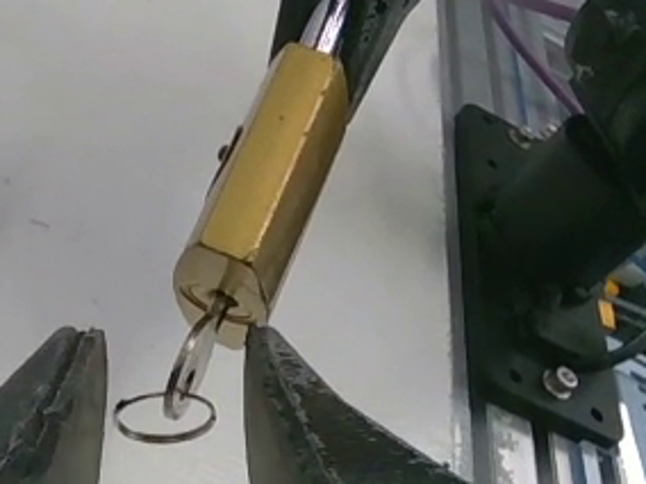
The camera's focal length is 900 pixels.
Prompt: Pixel (x=642, y=30) from pixel (x=419, y=266), distance in inches? Just the number.
Response: 4.9

Prompt: Pixel (x=80, y=455) from pixel (x=597, y=373), distance in inches? Just the number.
Response: 12.6

Prompt: Pixel (x=437, y=76) from pixel (x=187, y=301), distance in inches? Just the number.
Response: 15.5

Prompt: Depth-wise, which is further back, pixel (x=187, y=301) or pixel (x=437, y=76)?
Response: pixel (x=437, y=76)

Prompt: Roughly how much farther back than pixel (x=80, y=455) is pixel (x=597, y=373) in inches? Just the number.
Response: 11.3

